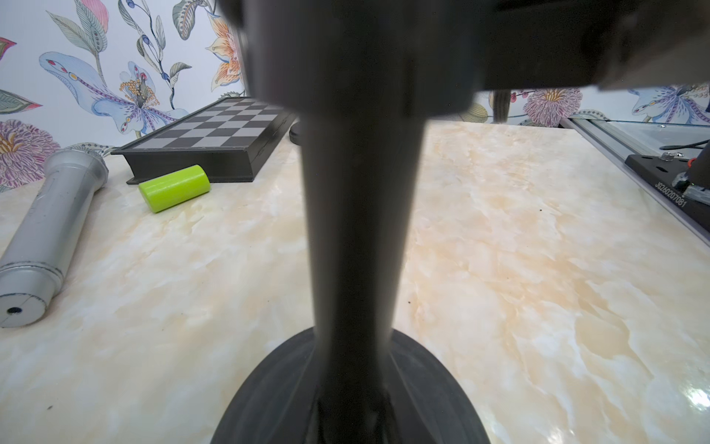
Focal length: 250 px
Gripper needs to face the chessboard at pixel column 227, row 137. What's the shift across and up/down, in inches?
The move is 6.5 in left and 1.0 in up.
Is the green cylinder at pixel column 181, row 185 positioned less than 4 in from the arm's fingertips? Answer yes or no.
no
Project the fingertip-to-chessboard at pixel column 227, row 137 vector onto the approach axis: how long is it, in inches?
Around 10.9 in forward.
